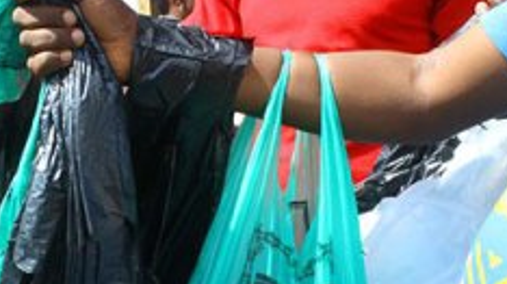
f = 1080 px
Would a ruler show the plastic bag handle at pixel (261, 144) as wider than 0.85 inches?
yes
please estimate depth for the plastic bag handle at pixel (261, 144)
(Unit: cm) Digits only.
97.3
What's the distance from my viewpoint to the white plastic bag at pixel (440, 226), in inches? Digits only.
40.9
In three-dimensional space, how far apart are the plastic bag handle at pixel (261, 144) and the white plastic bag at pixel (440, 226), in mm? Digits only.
204
